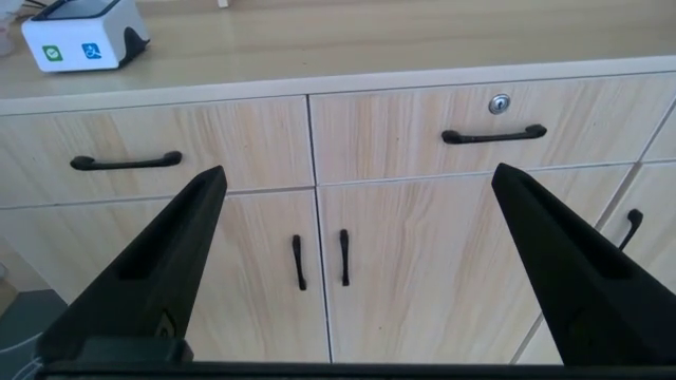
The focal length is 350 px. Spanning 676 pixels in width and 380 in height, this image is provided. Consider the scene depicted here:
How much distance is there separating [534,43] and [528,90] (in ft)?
0.255

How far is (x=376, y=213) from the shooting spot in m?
0.532

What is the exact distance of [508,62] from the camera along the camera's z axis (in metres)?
0.399

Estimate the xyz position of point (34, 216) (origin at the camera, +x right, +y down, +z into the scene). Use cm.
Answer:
(-42.0, 3.8, 47.1)

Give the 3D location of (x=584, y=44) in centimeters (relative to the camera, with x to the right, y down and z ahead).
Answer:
(31.2, -18.4, 43.9)

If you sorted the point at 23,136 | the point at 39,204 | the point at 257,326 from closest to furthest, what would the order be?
the point at 23,136 < the point at 39,204 < the point at 257,326

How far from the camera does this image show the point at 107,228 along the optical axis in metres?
0.499

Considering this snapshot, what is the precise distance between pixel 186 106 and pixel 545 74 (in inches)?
16.28

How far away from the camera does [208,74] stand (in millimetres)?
400

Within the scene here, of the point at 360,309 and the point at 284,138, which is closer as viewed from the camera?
the point at 284,138

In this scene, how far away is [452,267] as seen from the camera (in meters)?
0.664

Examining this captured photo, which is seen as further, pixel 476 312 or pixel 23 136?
pixel 476 312

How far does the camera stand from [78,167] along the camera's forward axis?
1.354 ft

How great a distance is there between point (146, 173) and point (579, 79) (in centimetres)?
54.5

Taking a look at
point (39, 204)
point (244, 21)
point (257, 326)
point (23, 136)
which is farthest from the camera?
point (257, 326)

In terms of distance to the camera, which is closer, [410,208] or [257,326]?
[410,208]

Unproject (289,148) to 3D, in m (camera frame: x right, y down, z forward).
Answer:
(-0.061, -0.051, 0.430)

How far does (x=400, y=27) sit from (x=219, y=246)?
431mm

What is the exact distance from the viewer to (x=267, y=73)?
395 mm

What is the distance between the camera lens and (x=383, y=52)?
436 mm

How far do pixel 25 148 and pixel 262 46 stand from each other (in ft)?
1.001

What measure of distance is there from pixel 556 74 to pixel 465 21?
0.568 ft

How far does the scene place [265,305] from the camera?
663mm
